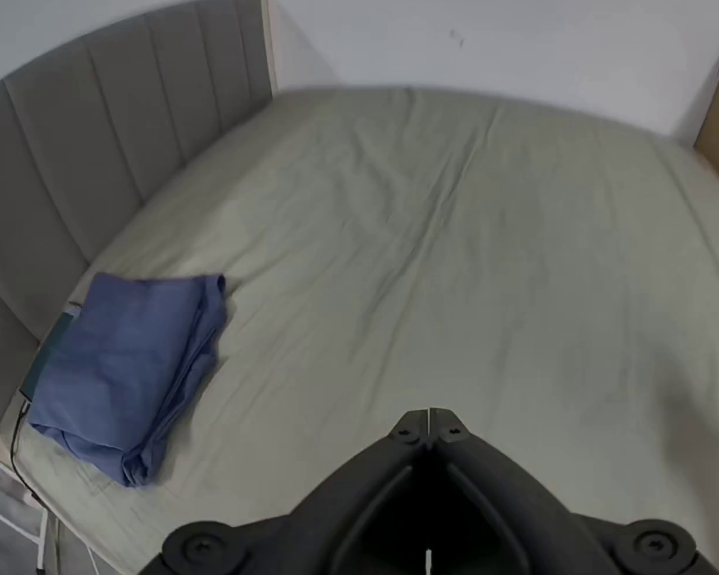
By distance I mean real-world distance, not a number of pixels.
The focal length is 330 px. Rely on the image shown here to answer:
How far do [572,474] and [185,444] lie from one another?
33.9 cm

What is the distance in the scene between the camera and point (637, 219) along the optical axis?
406mm

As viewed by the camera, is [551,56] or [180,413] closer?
[180,413]

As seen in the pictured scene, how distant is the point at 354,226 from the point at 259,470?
31.2 cm

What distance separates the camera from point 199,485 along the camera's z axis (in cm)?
23.7

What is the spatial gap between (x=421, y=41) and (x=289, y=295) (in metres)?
0.859

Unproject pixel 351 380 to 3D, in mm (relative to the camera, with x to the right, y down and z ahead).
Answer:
(-9, 84, 294)

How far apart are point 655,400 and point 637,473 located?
8.5cm

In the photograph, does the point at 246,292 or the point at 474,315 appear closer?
the point at 474,315

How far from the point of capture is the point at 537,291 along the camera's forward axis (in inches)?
13.24

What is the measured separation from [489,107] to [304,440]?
0.852 meters

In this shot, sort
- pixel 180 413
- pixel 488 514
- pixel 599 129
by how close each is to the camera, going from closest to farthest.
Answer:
pixel 488 514, pixel 180 413, pixel 599 129

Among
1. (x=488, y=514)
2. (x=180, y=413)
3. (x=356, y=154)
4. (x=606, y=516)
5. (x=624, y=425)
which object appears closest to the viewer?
(x=488, y=514)

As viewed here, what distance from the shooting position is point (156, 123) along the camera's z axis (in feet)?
1.765

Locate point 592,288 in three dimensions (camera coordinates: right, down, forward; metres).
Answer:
(0.277, 0.003, 0.328)

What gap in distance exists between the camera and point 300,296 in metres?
0.366

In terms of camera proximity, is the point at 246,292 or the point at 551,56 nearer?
the point at 246,292

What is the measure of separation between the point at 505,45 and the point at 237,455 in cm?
107.7

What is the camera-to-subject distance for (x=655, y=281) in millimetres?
320

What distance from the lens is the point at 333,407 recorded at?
278 millimetres

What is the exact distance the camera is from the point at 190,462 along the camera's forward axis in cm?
25.1

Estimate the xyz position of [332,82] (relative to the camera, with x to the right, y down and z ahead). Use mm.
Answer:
(-114, -649, 932)

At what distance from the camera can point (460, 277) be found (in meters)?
0.360
